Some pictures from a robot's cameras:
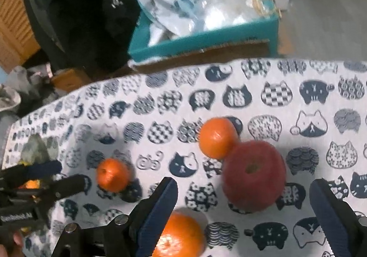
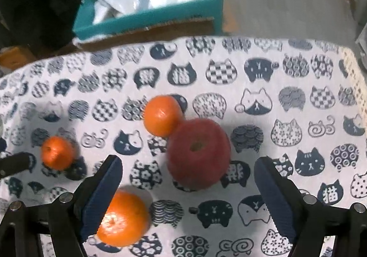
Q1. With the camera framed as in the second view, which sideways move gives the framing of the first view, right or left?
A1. Left.

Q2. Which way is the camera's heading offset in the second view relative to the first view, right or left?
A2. Right.

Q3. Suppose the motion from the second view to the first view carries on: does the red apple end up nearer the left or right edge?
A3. Right.

